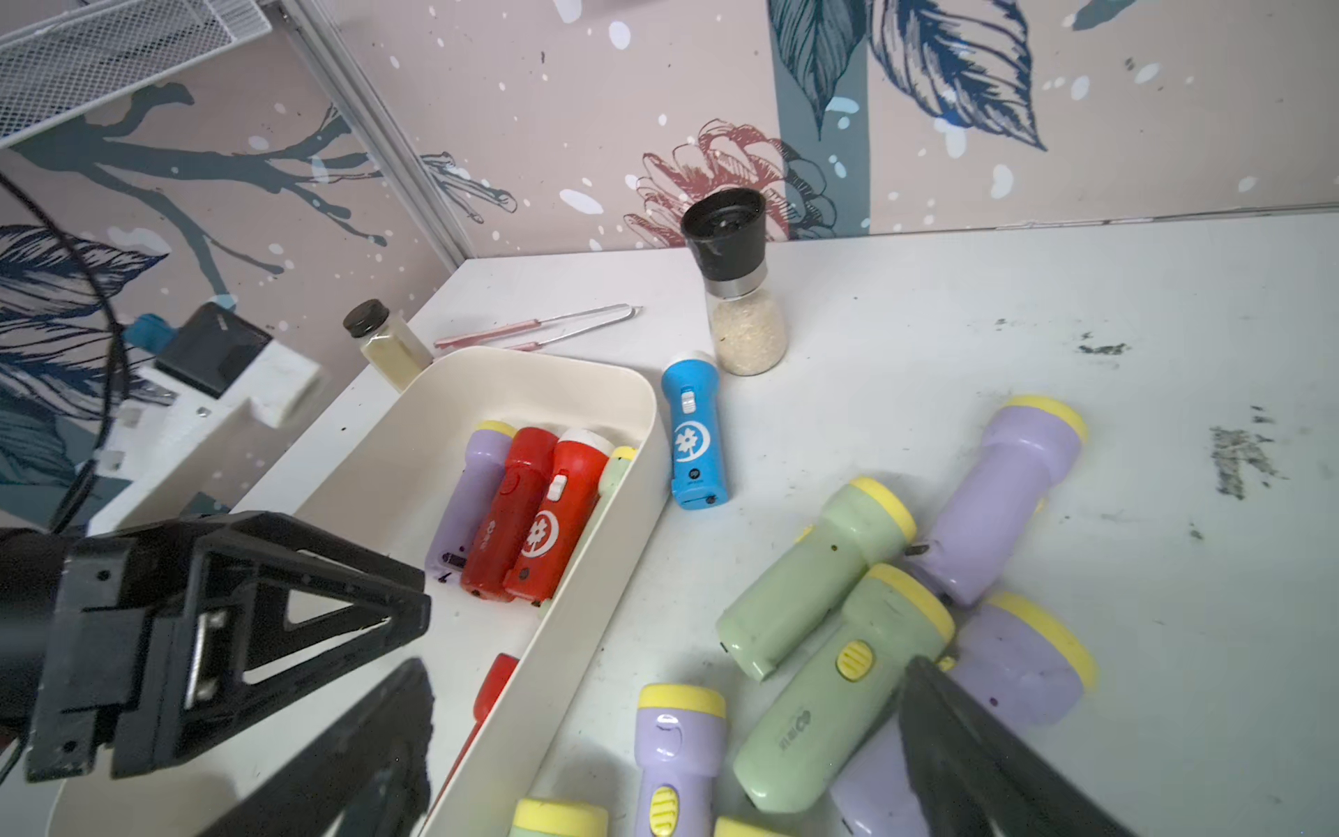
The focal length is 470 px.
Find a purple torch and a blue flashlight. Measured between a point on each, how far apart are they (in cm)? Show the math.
Purple torch: at (681, 713), depth ≈ 22.4 cm
Blue flashlight: at (690, 381), depth ≈ 36.7 cm
Difference across the image ≈ 15.6 cm
Depth difference = 36.7 − 22.4 = 14.3 cm
Distance = √(difference across the image² + depth difference²) = √(15.6² + 14.3²) = 21.2 cm
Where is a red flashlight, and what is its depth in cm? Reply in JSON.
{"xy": [583, 448], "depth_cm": 34.5}
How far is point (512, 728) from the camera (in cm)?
23.0
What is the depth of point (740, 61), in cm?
45.4
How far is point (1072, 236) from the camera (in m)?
0.395
